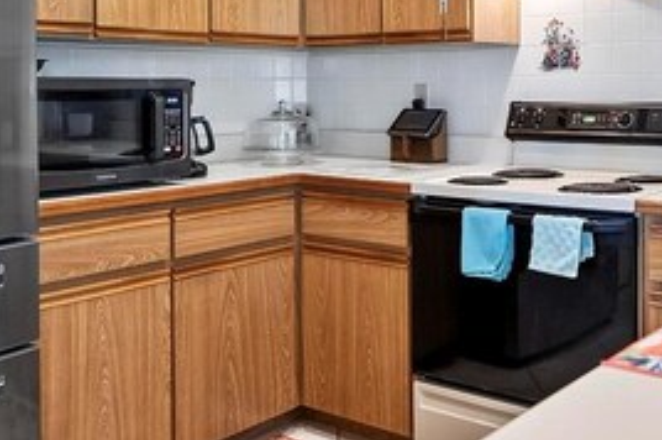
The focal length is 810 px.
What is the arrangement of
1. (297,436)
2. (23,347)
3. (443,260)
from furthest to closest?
(297,436)
(443,260)
(23,347)

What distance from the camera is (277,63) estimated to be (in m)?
3.65

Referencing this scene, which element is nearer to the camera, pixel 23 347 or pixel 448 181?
pixel 23 347

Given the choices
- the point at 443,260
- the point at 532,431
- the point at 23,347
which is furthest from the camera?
the point at 443,260

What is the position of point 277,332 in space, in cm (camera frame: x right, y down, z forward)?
(-16, 38, 300)

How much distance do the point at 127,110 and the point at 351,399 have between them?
3.96ft

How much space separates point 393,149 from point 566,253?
1.20m

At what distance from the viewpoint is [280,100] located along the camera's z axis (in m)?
3.68

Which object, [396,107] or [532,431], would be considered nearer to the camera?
[532,431]

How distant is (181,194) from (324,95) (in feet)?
3.96

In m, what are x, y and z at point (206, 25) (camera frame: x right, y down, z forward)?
(-0.44, -0.71, 3.00)

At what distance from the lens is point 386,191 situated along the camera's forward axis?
106 inches

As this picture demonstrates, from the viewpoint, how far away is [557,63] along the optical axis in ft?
9.45

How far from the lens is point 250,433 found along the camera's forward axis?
302 centimetres

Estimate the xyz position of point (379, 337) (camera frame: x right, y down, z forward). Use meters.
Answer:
(0.18, 0.38, 2.80)

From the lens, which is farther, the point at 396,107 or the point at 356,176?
the point at 396,107

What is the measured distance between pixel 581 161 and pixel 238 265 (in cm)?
125

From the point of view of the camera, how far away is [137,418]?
8.74 feet

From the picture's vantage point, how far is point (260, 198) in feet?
9.50

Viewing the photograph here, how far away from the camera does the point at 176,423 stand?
2.76 meters

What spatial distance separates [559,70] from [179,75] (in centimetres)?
148

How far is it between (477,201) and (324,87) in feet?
4.76

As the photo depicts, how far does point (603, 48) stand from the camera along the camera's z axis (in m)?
2.74
